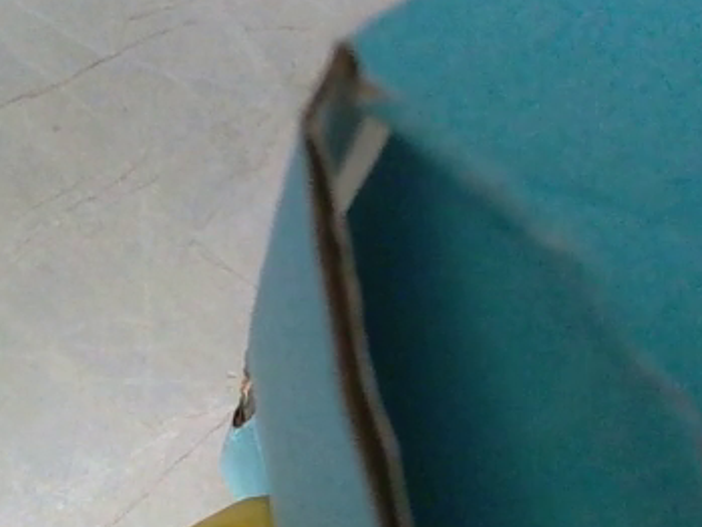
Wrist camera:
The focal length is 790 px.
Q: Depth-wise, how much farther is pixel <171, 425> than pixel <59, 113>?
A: 1.6 inches
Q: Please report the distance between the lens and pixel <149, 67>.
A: 8.7 inches
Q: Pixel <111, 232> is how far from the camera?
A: 8.7 inches
